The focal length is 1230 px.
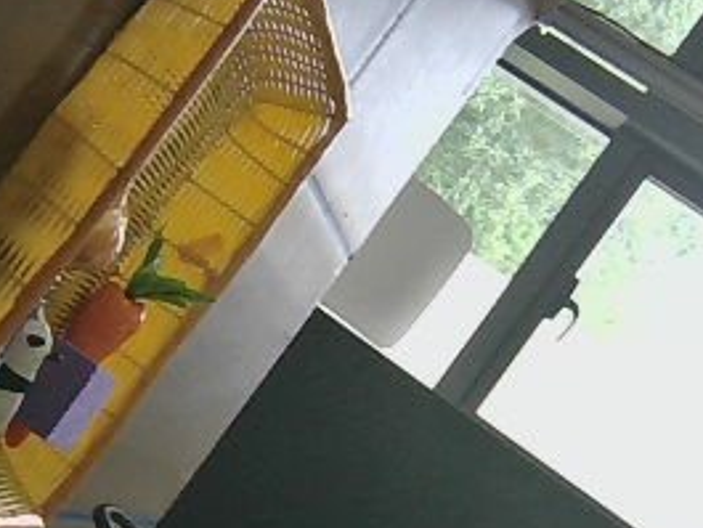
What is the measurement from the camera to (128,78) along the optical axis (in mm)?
699

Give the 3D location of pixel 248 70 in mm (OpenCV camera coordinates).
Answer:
(-74, -136, 891)

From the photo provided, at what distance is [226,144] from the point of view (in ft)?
3.068

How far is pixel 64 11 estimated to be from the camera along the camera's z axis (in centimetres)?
66.5

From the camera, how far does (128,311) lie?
87.4cm

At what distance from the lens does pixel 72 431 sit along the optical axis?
819 millimetres

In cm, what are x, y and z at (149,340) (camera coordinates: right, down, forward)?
(-15.3, 5.8, 93.1)

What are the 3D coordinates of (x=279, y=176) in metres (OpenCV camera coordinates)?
(-0.055, -0.066, 0.948)

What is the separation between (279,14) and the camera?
0.801 m

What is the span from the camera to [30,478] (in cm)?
90.2

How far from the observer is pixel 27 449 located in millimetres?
904

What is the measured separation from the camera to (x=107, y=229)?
728mm
